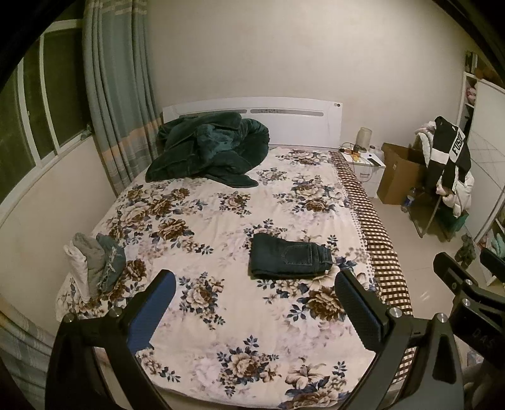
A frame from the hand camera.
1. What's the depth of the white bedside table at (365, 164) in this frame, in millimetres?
Approximately 1565 mm.
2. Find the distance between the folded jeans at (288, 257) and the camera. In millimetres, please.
Approximately 771 mm.
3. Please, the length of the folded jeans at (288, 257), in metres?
Approximately 0.345 m.
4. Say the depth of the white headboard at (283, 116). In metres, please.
Approximately 1.673 m.
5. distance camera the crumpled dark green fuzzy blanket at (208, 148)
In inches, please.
Approximately 48.2 in.
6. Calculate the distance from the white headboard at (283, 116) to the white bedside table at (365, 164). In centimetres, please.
Approximately 92.0 cm.
